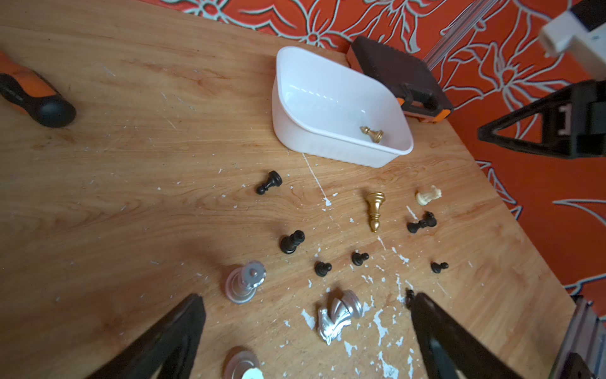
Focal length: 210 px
my fingertips and the small gold pawn located at 375,198, less than 60 cm apart? Return a boolean. True
my fingertips and the black pawn located at 291,241, less than 7 cm apart? Return a boolean. False
